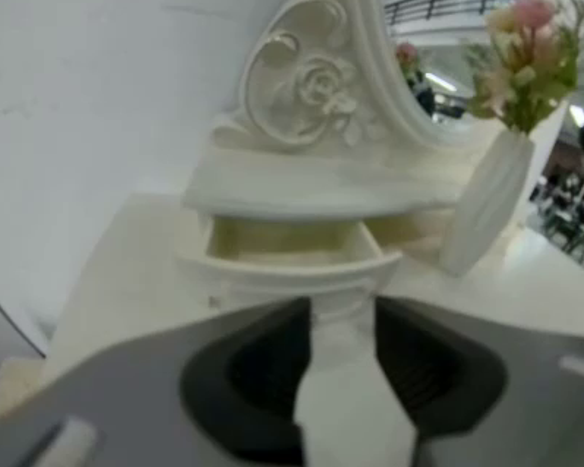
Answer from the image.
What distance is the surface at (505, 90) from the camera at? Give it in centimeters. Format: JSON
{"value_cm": 12.1}
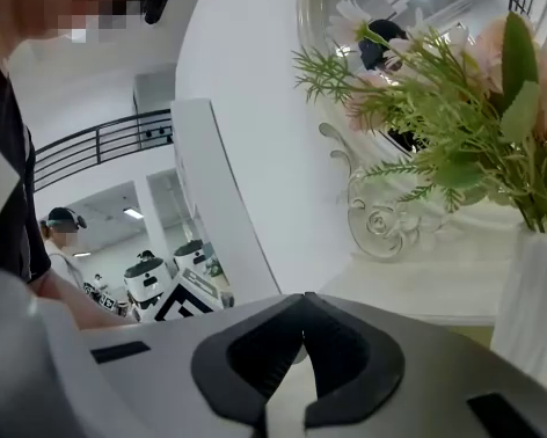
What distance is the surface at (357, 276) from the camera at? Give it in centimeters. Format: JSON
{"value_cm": 32.2}
